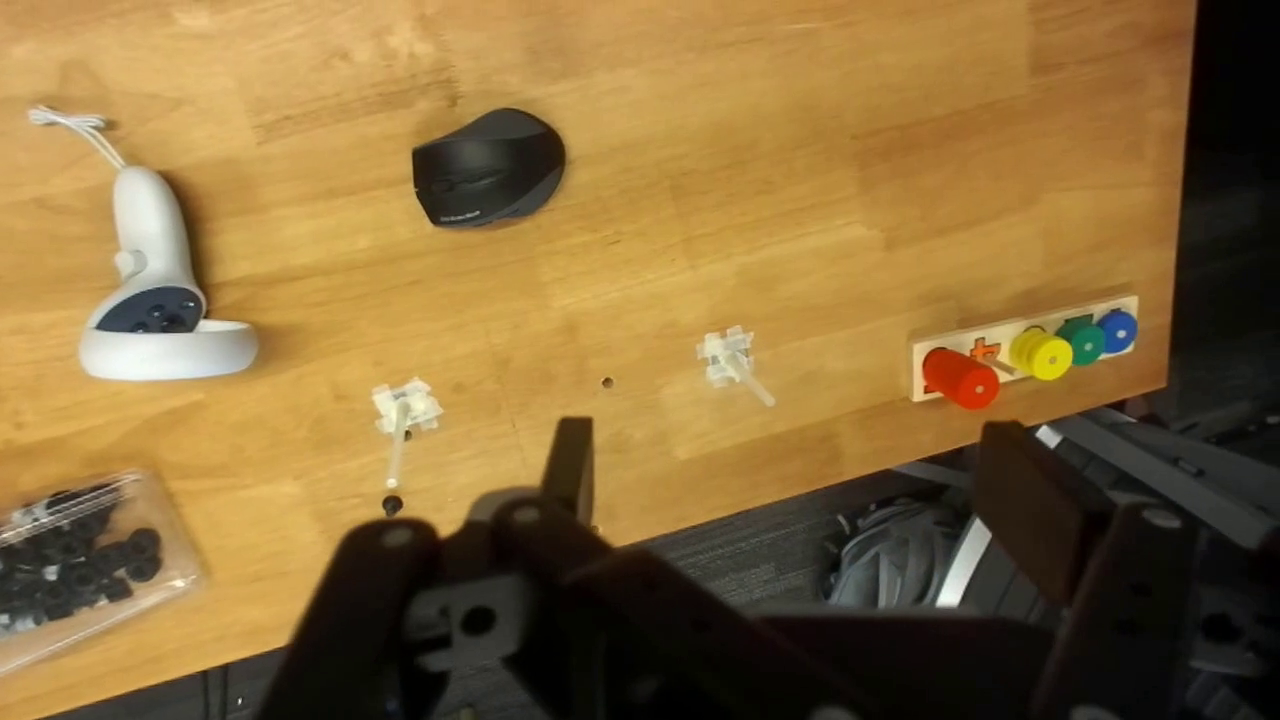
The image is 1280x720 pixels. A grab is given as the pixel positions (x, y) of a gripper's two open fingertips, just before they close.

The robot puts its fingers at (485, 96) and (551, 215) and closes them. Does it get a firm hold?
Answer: Yes

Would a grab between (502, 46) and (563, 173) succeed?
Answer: No

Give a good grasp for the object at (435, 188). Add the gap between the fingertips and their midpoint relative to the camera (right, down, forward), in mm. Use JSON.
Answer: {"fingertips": [[460, 108], [521, 230]], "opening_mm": 89, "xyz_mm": [-103, -131, 501]}

